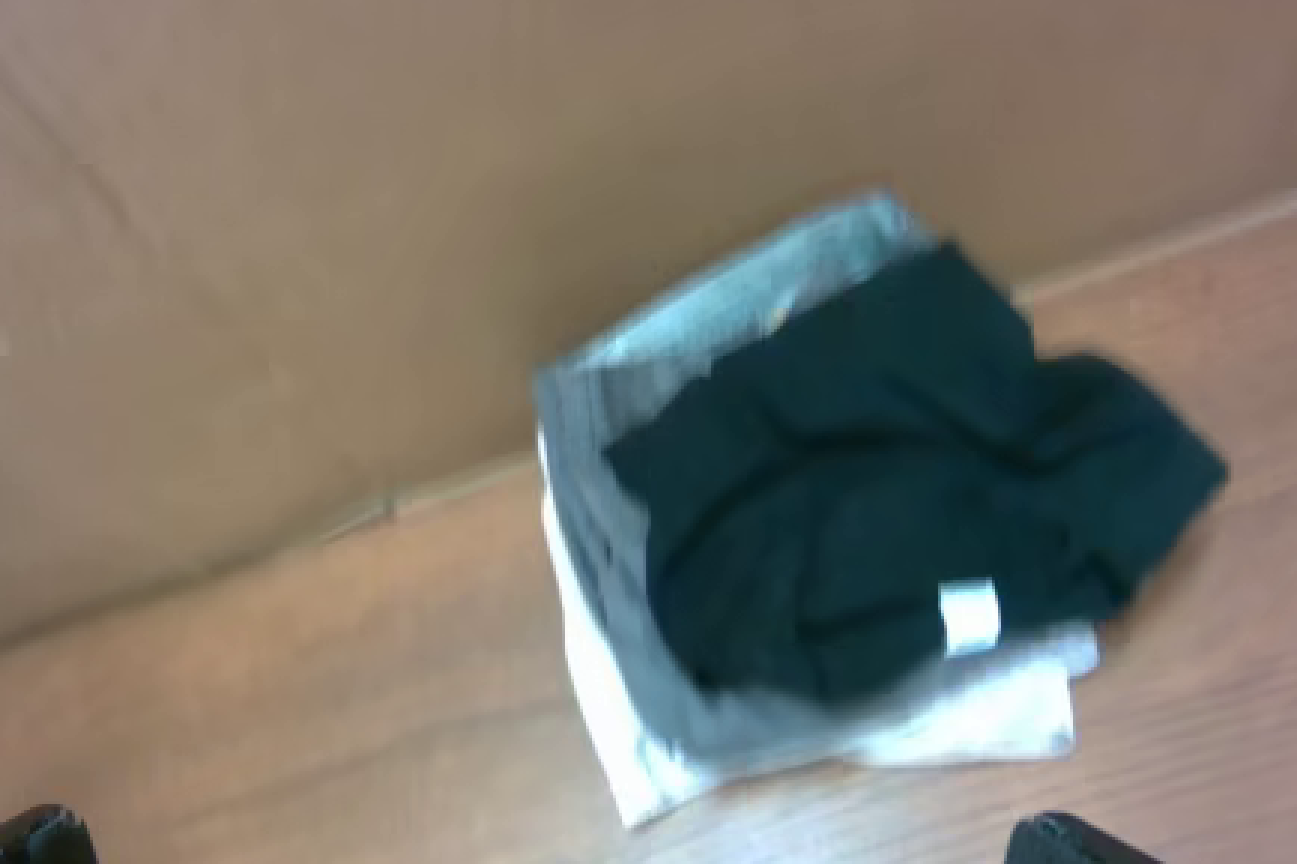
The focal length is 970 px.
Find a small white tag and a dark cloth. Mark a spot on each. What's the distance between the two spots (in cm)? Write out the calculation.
Small white tag: pixel (969, 605), depth ≈ 46.1 cm
Dark cloth: pixel (886, 461), depth ≈ 49.4 cm
Difference across the image ≈ 7.5 cm
Depth difference = 49.4 − 46.1 = 3.3 cm
Distance = √(difference across the image² + depth difference²) = √(7.5² + 3.3²) = 8.2 cm
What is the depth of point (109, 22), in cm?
38.3
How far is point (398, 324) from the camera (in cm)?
56.3
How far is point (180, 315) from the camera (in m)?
0.516
